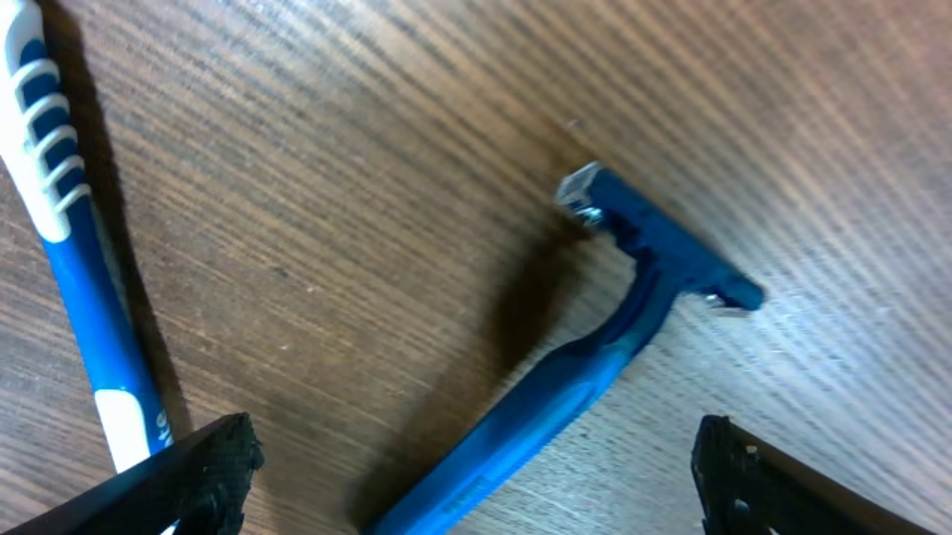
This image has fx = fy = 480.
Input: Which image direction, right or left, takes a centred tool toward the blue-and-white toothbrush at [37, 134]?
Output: Left.
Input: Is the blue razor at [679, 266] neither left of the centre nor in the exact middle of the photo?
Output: Yes.
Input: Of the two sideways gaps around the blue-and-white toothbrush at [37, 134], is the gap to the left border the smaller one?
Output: Yes.
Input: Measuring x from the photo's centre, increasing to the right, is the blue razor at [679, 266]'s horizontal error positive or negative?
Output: Positive.
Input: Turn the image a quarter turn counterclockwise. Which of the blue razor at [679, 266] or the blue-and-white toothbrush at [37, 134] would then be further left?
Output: The blue-and-white toothbrush.
